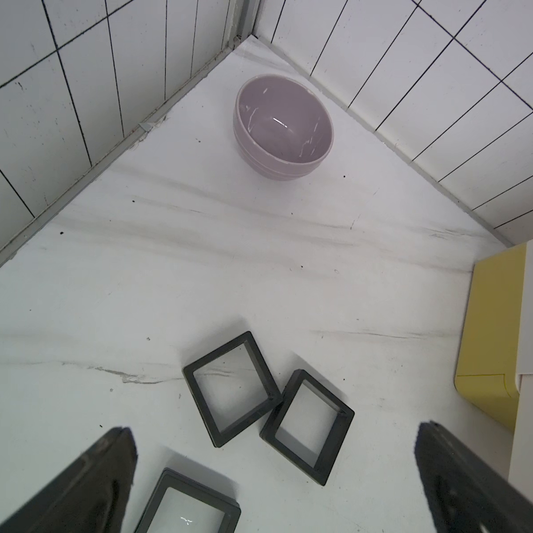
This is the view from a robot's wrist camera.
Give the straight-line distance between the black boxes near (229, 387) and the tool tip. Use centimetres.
It measures 19.7 cm.
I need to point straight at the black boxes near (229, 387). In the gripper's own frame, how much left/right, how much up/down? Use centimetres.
The gripper should go 3.4 cm to the left and 13.3 cm down.
